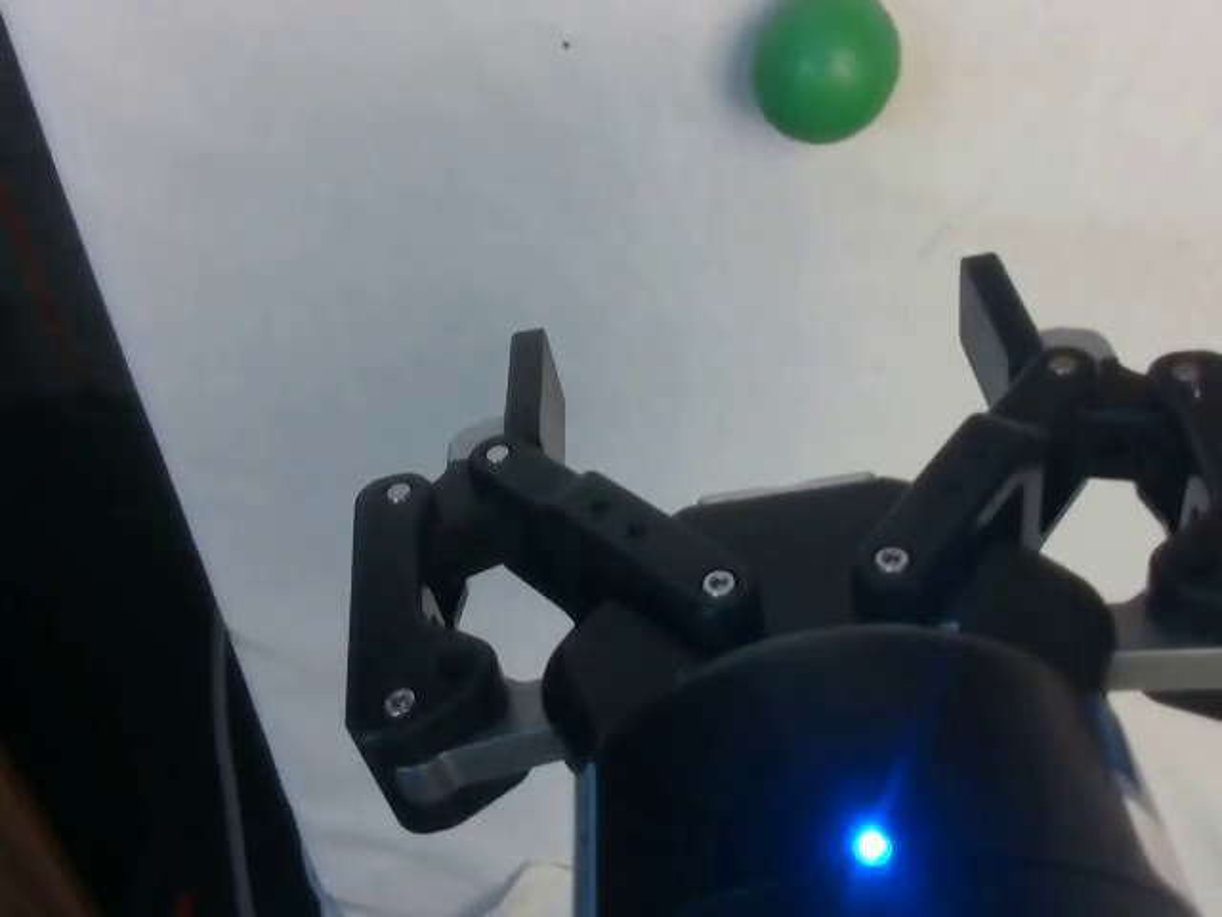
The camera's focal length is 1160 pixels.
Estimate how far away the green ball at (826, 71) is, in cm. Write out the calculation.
Real size ~ 4.1 cm
Edge pixels: (753, 71), (898, 71)
Apparent size = 898 - 753 = 145 px
Depth = focal length * real size / apparent size = 1160 * 4.1 / 145 = 32.8 cm
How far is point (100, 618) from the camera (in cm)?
116.5
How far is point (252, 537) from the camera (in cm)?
53.1
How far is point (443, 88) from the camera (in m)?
0.382
